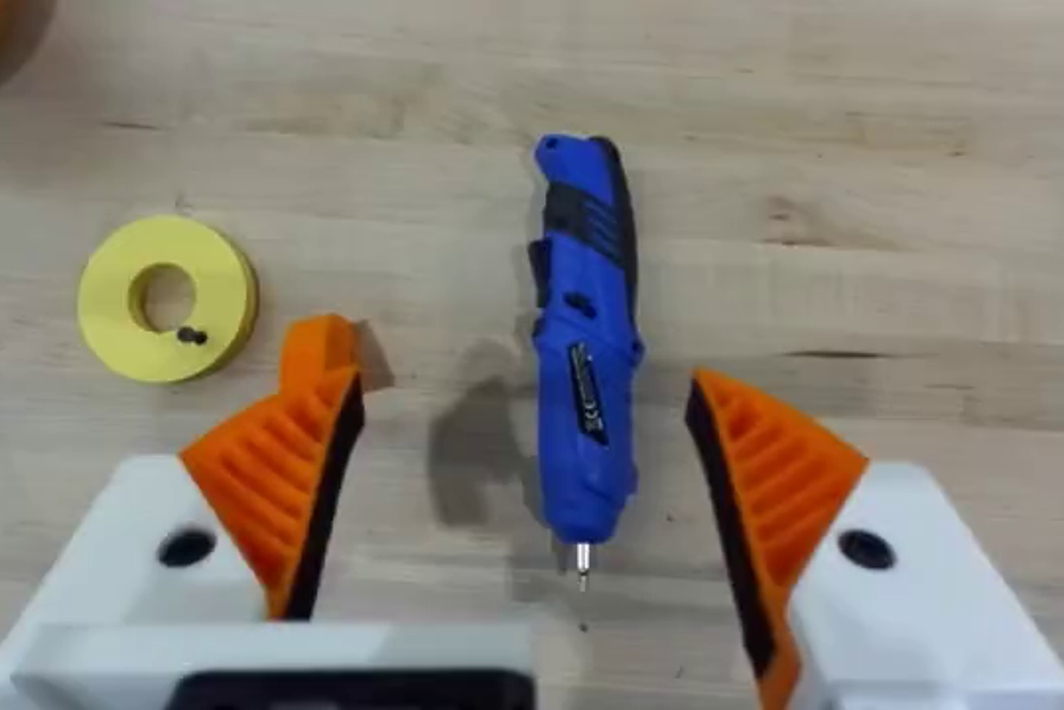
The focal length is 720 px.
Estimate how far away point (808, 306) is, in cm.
39.3
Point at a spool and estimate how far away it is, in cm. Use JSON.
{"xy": [170, 296], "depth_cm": 39.3}
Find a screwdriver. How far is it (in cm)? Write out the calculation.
Position in the image: (582, 344)
Endpoints: (583, 136), (592, 542)
Size in pixels = sqrt((592 - 583)**2 + (542 - 136)**2) = 406 px
Actual size ~ 20.2 cm
Distance from the camera = focal length * actual size / size in pixels = 720 * 20.2 / 406 = 35.8 cm
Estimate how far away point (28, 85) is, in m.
0.408
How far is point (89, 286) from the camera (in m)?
0.380
